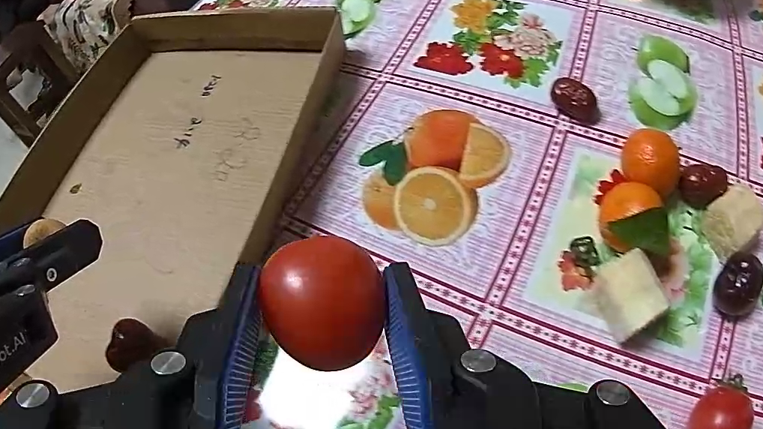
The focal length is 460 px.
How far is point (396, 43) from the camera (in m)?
0.334
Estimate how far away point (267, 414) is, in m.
0.193
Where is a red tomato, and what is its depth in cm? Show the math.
Position in the image: (321, 295)
Edges: (264, 320), (382, 287)
Size in the image = √((382 − 264)² + (320 − 287)²) = 123 px
Actual size ≈ 3.0 cm
Distance from the camera = focal length × actual size / size in the image = 460 × 3.0 / 123 = 11.2 cm
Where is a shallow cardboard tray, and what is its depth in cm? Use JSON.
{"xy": [175, 145], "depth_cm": 31.7}
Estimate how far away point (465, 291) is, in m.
0.208
